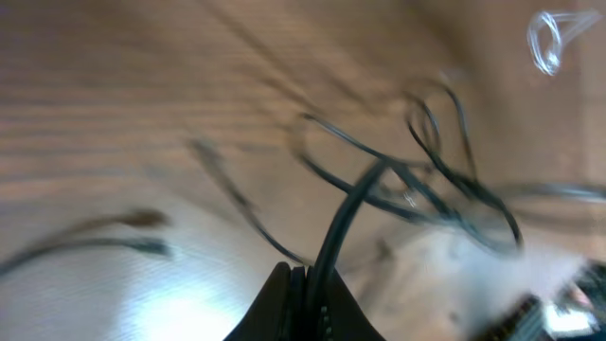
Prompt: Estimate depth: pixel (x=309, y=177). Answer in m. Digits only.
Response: 0.315

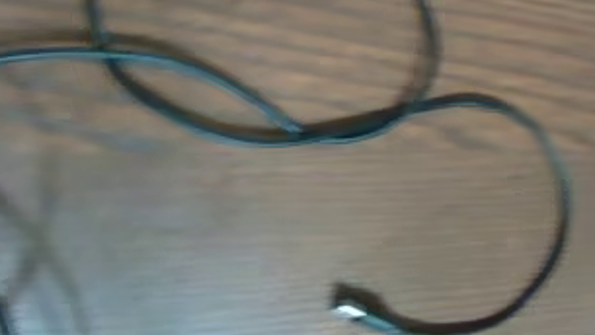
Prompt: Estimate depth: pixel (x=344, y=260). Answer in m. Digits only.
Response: 0.323

